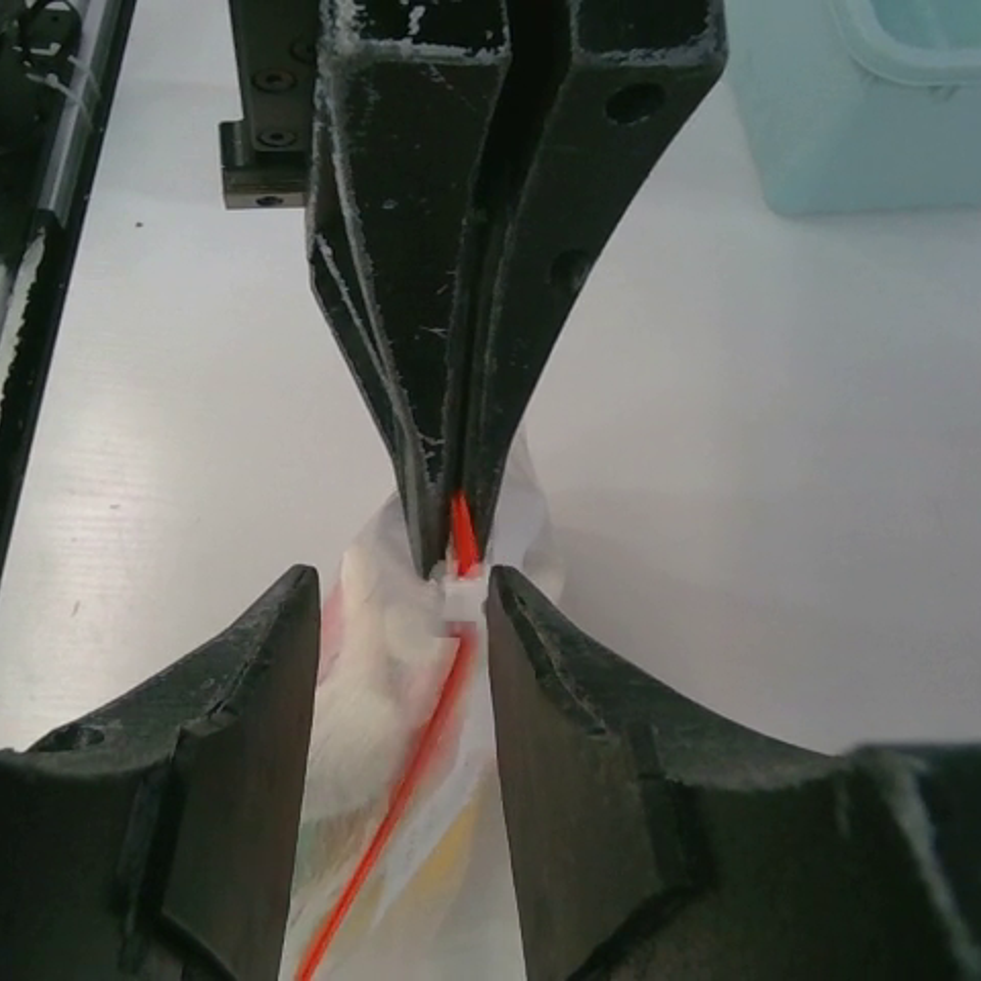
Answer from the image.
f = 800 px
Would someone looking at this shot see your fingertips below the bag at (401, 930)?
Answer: no
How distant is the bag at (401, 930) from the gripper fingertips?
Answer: 28.9 centimetres
